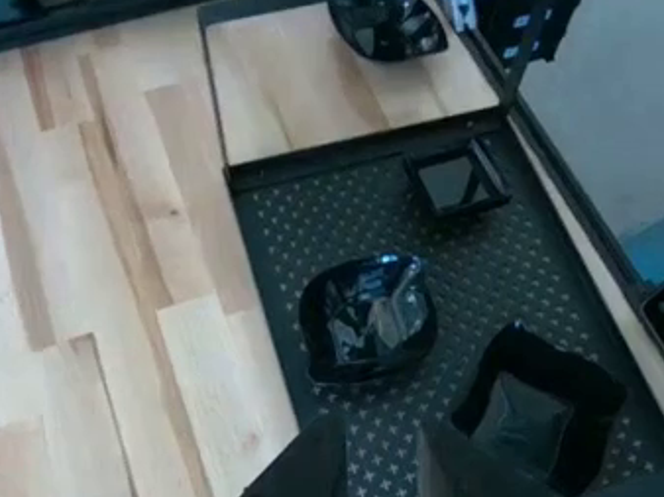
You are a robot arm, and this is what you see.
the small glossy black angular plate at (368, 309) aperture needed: 8.5 centimeters
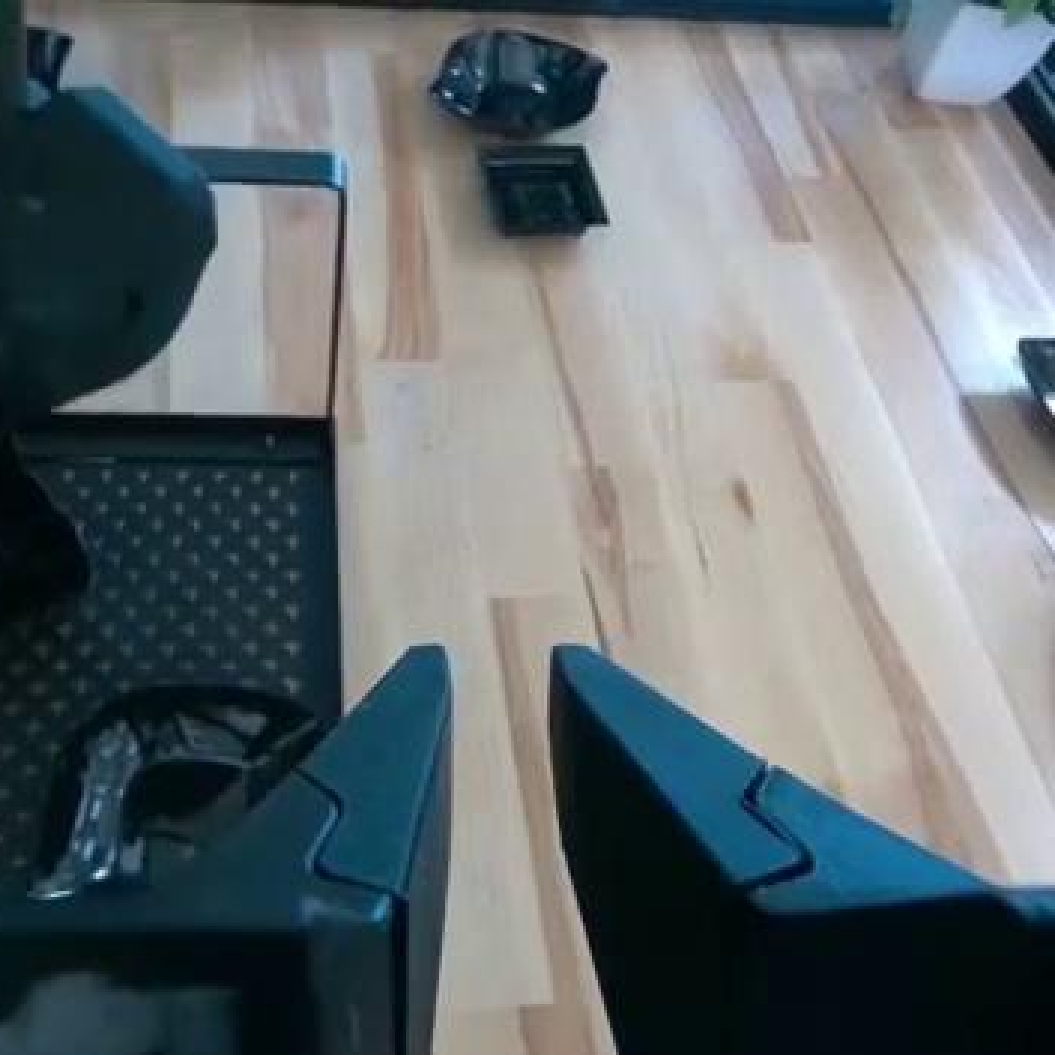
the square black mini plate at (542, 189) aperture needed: 6.0 centimeters
